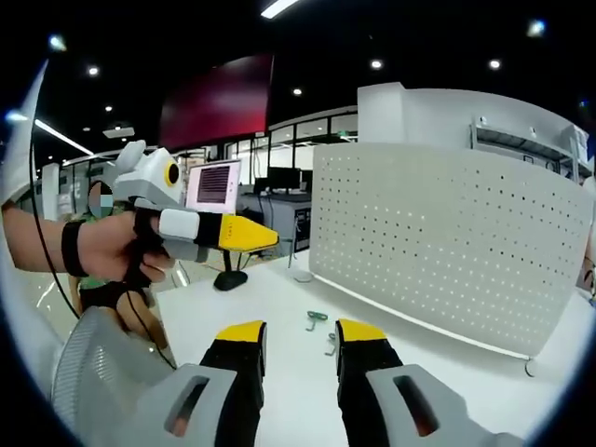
Prompt: The white table at 279,318 is how far from the camera (mm)? Spell it out.
Response: three hundred eighty-seven millimetres

Prompt: The spot at pixel 328,318 and the spot at pixel 193,203: which is further from the camera?
Response: the spot at pixel 193,203

Prompt: Find the distance between the white table at 279,318 and the spot at pixel 270,272. Measure in mm. Spell it out.
Response: two hundred fifteen millimetres

Prompt: What's the depth of the spot at pixel 368,349 in this frame (mm)? Spell it out.
Response: seventy-three millimetres

Prompt: Please compare the spot at pixel 248,197 and the spot at pixel 379,304 and say which is nearer to the camera.
Response: the spot at pixel 379,304

Prompt: how far away is the spot at pixel 270,272 from the camera in this shot
Measure in mm. Spell it out.
Response: five hundred eighty-nine millimetres

Prompt: The spot at pixel 368,349 is how far from the spot at pixel 379,304 (mm)? Spell it out.
Response: four hundred nine millimetres

